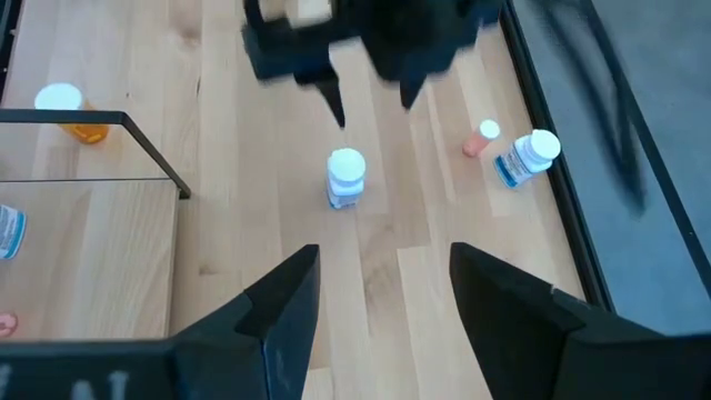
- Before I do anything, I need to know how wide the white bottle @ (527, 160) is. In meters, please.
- About 0.049 m.
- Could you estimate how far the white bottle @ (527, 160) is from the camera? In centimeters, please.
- About 44.8 cm.
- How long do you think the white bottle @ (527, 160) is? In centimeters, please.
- About 8.6 cm.
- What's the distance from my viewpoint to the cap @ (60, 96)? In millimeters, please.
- About 389 mm.
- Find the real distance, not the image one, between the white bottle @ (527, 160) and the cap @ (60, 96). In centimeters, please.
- About 54.1 cm.
